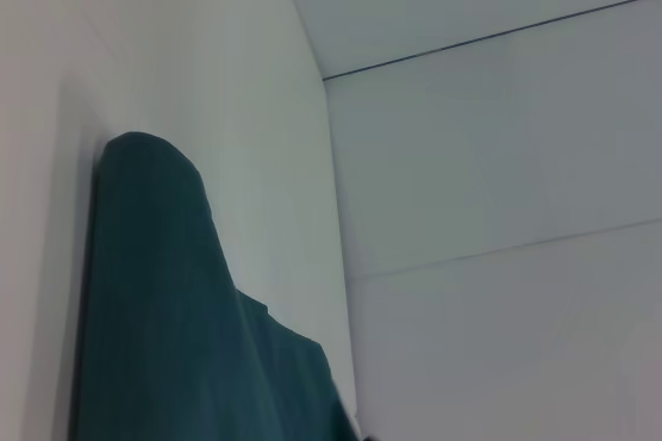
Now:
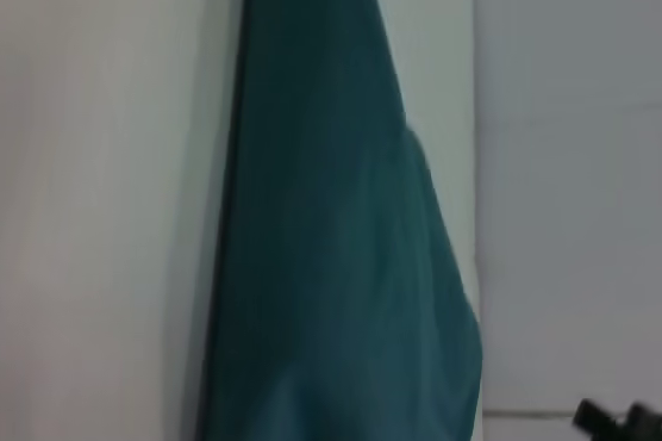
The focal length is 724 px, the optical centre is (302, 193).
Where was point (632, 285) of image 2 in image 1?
[503, 428]
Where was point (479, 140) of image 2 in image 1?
[350, 295]
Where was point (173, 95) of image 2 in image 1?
[13, 336]
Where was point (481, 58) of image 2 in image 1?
[345, 218]
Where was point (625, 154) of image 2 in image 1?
[481, 300]
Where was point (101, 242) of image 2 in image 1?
out of view
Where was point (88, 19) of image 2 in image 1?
out of view
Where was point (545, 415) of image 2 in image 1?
out of view
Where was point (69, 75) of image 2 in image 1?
out of view
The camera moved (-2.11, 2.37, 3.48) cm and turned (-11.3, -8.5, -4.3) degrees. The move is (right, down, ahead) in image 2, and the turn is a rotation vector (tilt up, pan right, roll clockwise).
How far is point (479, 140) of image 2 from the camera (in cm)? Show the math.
Match in image 1: (350, 295)
Lens distortion: small
Corrected for the turn = (350, 295) rotated by (11.3, 8.5, 4.3) degrees = (457, 159)
Parallax in x = 457 - 479 = -22 px
Pixels from centre = 457 - 302 = 155 px
Depth = (focal length * move right - pixels from centre * move ahead) / parallax = (724 * (-2.11) - 155 * 3.48) / (-22) = (-1527.64 - 539.4) / (-22) = -2067.04 / (-22) = 94.0 cm
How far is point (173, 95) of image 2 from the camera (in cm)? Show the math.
Match in image 1: (13, 336)
Lens distortion: small
Corrected for the turn = (13, 336) rotated by (11.3, 8.5, 4.3) degrees = (131, 171)
Parallax in y = 171 - 95 = 76 px
Pixels from centre = 171 - 193 = -22 px
Depth = (focal length * move down - pixels from centre * move ahead) / parallax = (724 * 2.37 - (-22) * 3.48) / 76 = (1715.88 - (-76.56)) / 76 = 1792.44 / 76 = 23.6 cm
